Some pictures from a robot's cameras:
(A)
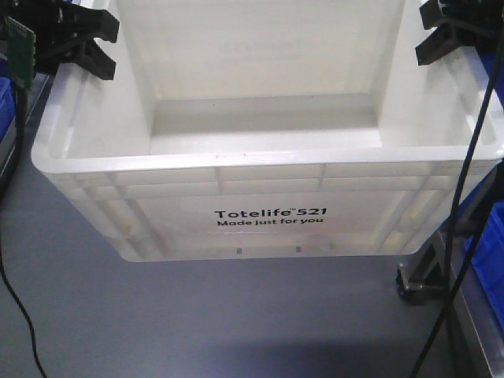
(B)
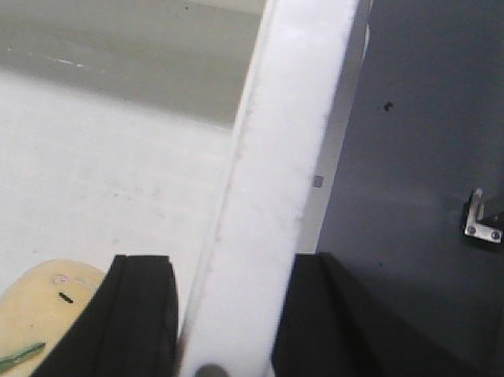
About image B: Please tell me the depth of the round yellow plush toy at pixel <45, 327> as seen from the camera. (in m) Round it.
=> 0.31
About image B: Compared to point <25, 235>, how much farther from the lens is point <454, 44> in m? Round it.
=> 0.89
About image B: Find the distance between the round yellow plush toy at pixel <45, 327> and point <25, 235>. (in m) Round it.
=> 0.06
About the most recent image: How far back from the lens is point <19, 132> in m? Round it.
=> 0.33
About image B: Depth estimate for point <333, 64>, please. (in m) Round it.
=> 0.09
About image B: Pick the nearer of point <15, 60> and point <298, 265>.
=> point <298, 265>
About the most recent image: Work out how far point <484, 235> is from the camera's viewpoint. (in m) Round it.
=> 1.11
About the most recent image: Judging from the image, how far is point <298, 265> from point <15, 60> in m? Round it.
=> 0.30
